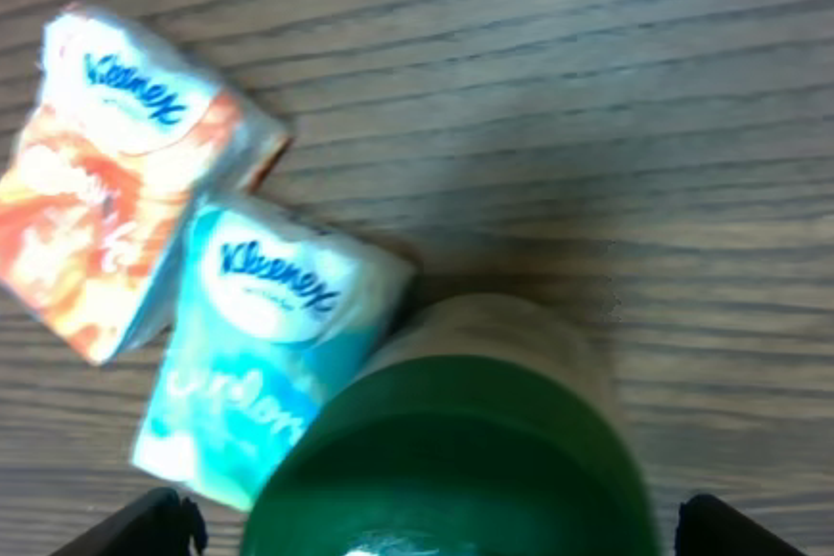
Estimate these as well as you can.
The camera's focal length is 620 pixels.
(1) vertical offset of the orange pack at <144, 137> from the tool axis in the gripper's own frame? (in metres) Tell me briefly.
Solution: It's 0.046 metres up in the gripper's frame.
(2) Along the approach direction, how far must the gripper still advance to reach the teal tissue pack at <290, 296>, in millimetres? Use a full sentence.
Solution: Counting only the direction the gripper points, the teal tissue pack at <290, 296> is ahead of the jaw tips by 57 millimetres.
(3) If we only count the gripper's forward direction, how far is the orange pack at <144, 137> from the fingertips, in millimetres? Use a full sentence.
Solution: The orange pack at <144, 137> lies ahead of the gripper tips, along the gripper axis, by 69 millimetres.
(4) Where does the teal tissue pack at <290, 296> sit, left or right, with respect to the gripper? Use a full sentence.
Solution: The teal tissue pack at <290, 296> is positioned to the gripper's left.
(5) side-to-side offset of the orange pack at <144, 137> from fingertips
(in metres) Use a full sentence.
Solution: The arm's lateral step to align the jaws with the orange pack at <144, 137> is 0.069 metres left.
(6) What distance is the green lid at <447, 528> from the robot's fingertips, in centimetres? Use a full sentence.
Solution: Measured at the fingertips, my distance to the green lid at <447, 528> is 1.1 centimetres.
